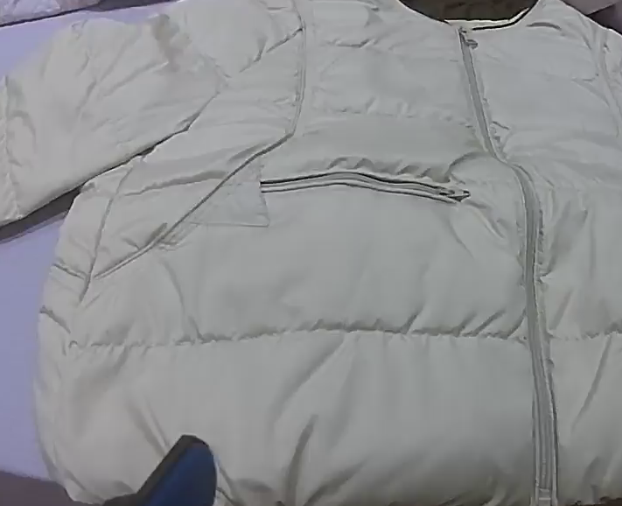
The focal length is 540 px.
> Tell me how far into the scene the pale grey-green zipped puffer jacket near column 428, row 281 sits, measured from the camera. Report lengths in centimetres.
28.1 cm
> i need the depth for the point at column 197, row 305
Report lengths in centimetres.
28.0 cm
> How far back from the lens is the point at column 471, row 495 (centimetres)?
24.2 cm
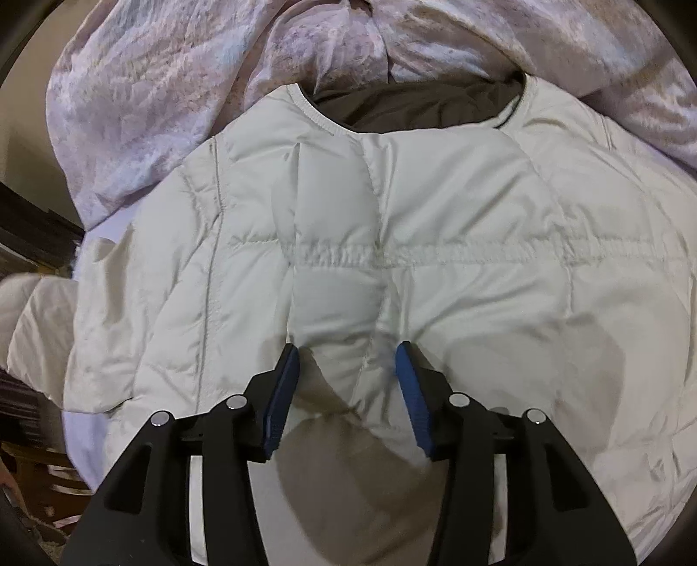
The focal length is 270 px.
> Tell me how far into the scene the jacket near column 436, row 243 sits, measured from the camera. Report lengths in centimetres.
12.1 cm
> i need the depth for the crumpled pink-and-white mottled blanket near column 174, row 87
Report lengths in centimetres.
16.3 cm
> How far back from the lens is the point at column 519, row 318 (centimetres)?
10.5 cm
